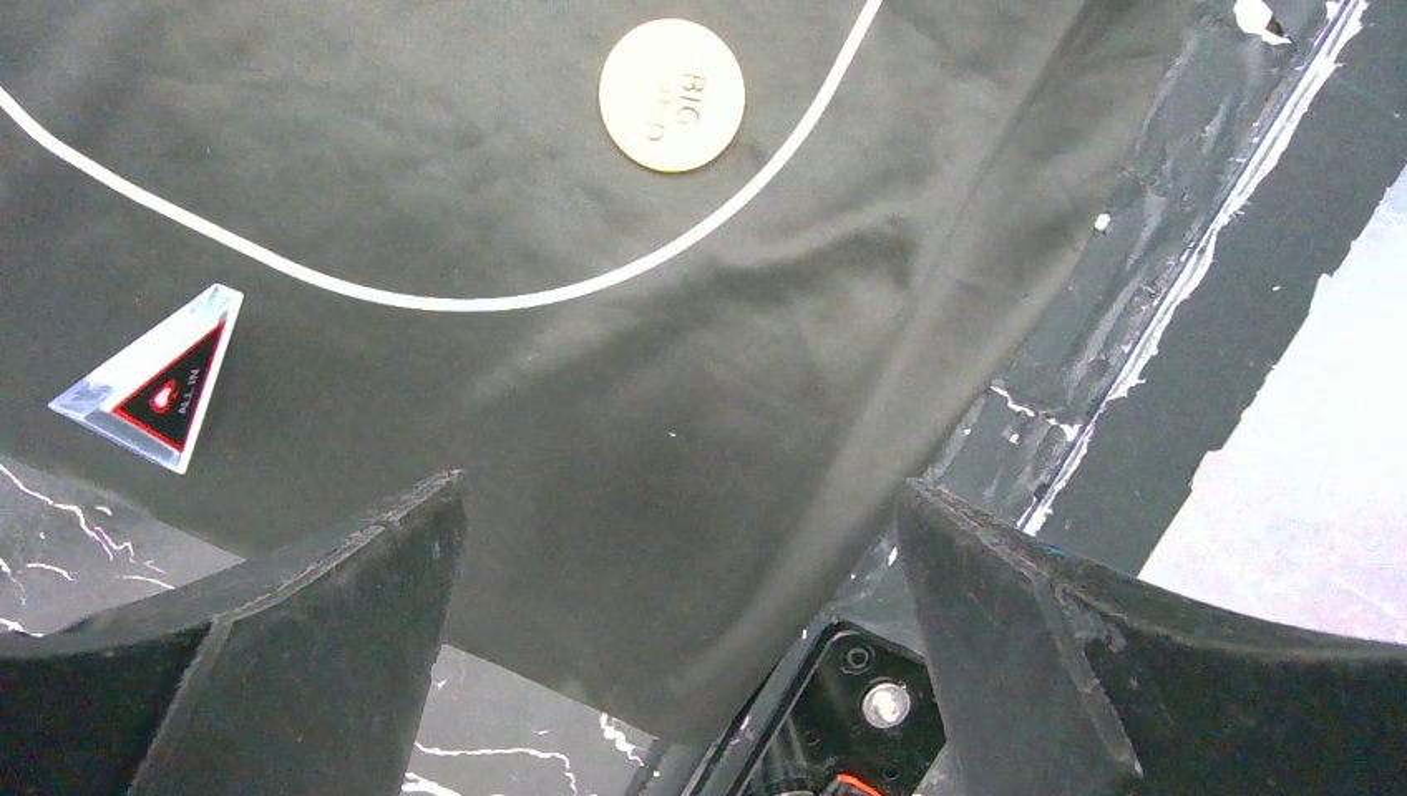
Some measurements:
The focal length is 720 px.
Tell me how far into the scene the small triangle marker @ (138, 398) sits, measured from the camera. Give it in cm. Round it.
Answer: 22cm
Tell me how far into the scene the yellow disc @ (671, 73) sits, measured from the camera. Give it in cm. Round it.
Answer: 25cm
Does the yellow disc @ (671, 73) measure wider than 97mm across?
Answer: No
